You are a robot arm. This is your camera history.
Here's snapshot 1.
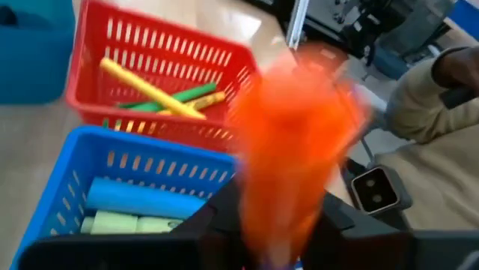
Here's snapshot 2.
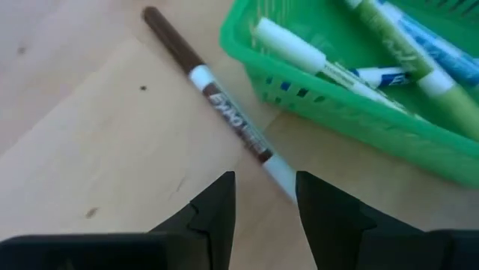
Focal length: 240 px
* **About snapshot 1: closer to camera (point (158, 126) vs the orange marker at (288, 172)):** orange marker at (288, 172)
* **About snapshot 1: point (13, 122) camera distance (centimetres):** 16.0
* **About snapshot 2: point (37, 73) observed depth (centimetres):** 13.5
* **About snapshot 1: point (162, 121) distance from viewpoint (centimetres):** 15.6
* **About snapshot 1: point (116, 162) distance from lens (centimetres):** 14.0
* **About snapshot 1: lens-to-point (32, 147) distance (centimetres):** 15.7
